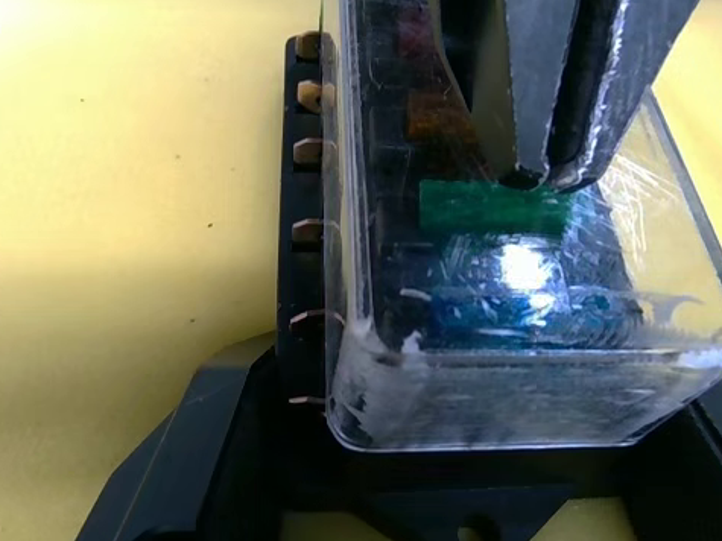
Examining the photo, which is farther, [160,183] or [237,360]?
[160,183]

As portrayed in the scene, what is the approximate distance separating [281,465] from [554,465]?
0.117 feet

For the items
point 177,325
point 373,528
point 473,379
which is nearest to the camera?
point 473,379

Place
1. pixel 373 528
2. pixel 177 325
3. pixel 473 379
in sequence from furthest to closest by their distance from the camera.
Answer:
pixel 177 325 → pixel 373 528 → pixel 473 379

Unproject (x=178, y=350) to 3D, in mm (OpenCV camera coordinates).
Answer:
(-30, 13, 100)

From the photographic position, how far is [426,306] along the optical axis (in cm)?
6.1

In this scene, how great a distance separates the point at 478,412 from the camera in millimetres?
66

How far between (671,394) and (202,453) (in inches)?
2.06

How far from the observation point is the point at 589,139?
0.060m

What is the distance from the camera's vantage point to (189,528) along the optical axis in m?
0.058

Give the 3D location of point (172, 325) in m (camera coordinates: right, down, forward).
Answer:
(-0.032, 0.009, 0.103)

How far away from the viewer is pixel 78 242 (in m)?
0.114

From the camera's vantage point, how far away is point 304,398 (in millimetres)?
76

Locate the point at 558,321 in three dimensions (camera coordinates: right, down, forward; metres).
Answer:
(0.020, 0.005, 0.061)

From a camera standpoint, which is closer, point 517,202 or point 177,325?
point 517,202

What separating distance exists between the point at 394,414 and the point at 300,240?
34mm

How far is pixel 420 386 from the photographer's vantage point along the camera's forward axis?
6.1cm

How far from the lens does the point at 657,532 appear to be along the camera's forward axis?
0.240ft

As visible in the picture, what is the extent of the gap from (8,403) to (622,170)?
96 millimetres

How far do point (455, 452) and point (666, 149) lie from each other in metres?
0.050

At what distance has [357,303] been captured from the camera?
2.42 inches

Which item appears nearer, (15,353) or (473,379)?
(473,379)

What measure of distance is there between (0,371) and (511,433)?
3.16 inches
